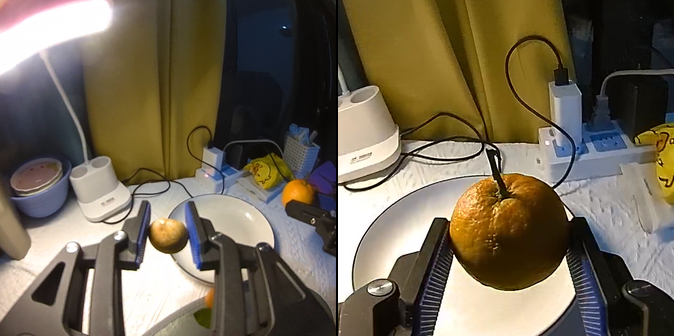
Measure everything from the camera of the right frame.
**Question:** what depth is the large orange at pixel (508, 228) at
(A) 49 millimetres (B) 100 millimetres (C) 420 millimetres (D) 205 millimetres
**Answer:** (B)

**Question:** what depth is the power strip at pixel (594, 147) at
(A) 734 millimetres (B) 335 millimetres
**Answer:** (B)

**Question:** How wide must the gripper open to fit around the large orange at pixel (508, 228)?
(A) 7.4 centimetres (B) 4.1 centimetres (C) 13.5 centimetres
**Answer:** (B)

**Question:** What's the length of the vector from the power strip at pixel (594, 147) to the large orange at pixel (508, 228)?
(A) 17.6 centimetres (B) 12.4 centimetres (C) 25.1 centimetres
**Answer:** (C)

